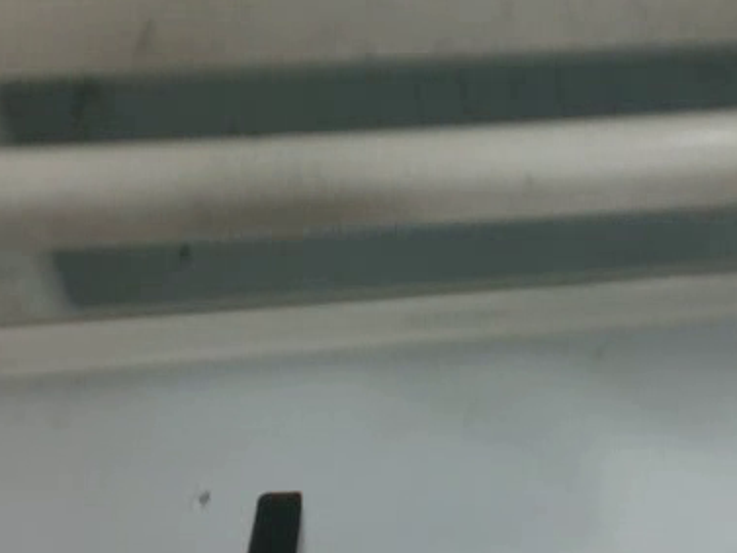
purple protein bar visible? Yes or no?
no
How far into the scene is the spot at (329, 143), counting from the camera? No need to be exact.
10 inches
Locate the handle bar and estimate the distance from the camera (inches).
(444, 170), 10 inches
